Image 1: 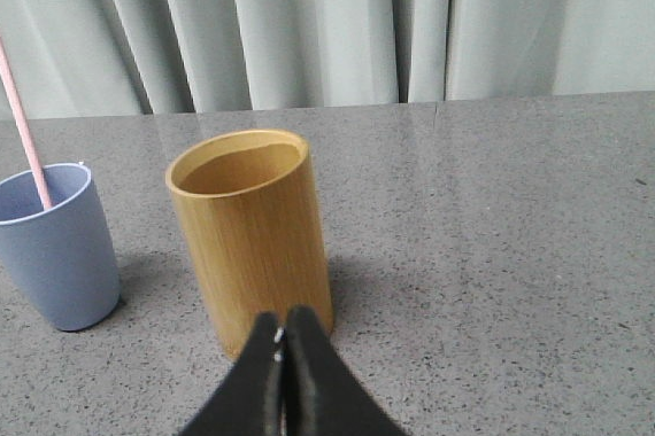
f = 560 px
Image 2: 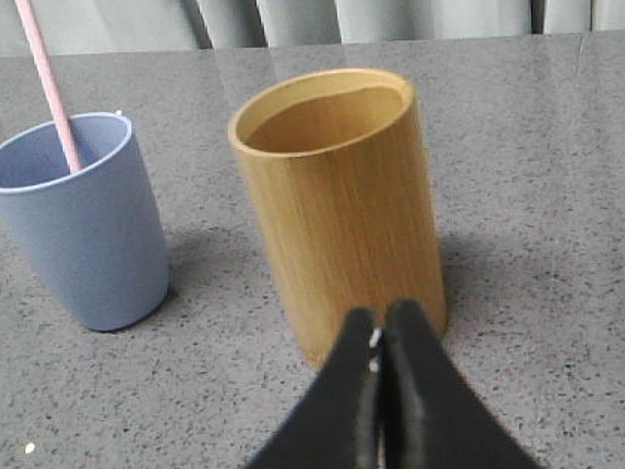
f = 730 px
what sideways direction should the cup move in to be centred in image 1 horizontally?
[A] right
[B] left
[A] right
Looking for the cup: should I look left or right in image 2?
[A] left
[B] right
[A] left
